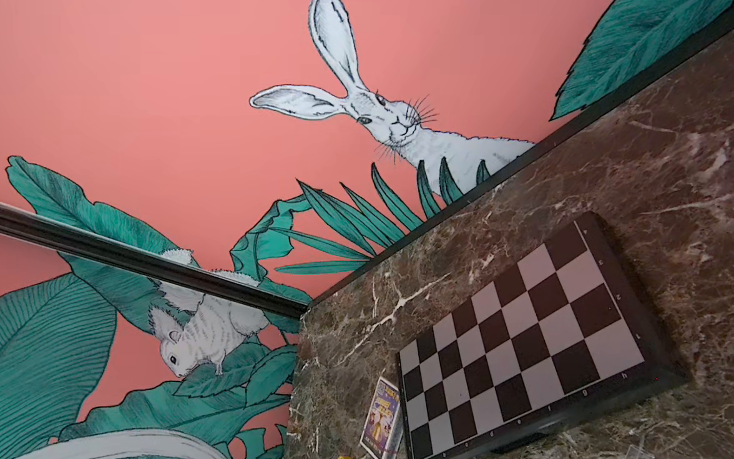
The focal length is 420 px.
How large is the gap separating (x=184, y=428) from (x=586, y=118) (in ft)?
2.516

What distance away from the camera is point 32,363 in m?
0.647

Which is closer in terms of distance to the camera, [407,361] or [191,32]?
[191,32]

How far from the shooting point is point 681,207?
33.9 centimetres

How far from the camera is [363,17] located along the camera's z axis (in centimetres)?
41.8

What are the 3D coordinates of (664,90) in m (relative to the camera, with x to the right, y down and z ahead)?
(0.260, -0.111, 0.384)

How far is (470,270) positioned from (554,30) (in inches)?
9.73

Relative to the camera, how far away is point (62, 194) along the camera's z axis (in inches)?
26.52

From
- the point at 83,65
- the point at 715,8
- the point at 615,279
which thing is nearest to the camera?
the point at 615,279

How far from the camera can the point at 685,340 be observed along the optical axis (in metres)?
0.305

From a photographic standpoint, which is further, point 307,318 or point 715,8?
point 307,318

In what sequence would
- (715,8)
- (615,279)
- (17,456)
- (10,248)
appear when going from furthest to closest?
(10,248), (17,456), (715,8), (615,279)

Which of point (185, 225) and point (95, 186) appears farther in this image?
point (185, 225)

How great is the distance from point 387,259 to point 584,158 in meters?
0.329

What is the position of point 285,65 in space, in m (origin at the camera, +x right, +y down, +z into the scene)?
(-0.089, -0.165, 0.467)

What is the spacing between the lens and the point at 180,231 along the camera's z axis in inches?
29.11

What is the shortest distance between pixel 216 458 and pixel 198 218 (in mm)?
411

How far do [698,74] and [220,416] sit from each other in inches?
32.47

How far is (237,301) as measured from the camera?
2.895 feet

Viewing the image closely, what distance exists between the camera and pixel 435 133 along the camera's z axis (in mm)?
524

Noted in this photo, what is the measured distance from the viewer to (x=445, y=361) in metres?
0.454

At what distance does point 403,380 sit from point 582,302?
23.5 cm

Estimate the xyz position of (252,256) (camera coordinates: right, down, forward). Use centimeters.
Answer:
(-21.8, 5.2, 78.9)
